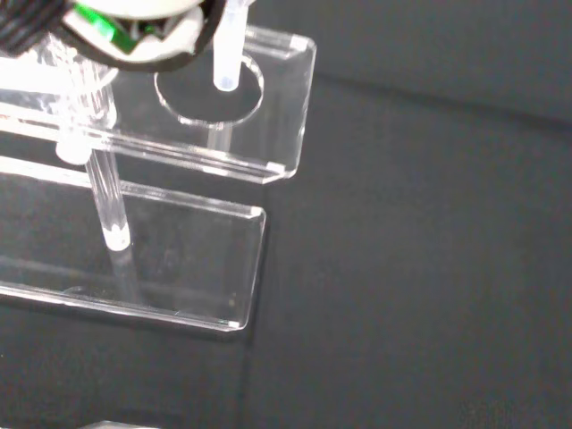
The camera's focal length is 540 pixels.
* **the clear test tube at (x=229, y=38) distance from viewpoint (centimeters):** 23.2
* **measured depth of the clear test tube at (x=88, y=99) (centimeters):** 22.0
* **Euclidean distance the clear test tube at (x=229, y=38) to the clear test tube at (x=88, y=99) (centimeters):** 6.3
